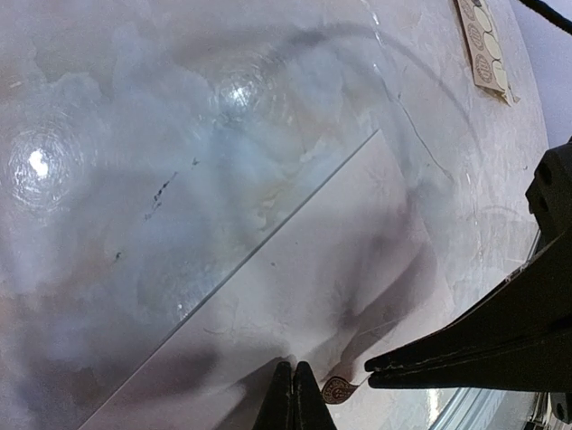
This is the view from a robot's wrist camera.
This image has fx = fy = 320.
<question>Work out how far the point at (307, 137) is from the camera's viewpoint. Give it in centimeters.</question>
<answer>Depth: 10.3 cm.</answer>
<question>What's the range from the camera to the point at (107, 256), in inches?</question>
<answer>The point at (107, 256) sits about 2.7 in away.</answer>
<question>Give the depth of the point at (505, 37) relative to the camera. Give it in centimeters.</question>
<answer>Its depth is about 28.7 cm.</answer>
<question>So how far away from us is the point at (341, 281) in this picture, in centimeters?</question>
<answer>Looks like 11.1 cm.</answer>
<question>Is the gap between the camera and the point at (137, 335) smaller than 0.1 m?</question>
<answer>Yep</answer>
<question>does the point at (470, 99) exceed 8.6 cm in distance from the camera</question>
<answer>Yep</answer>
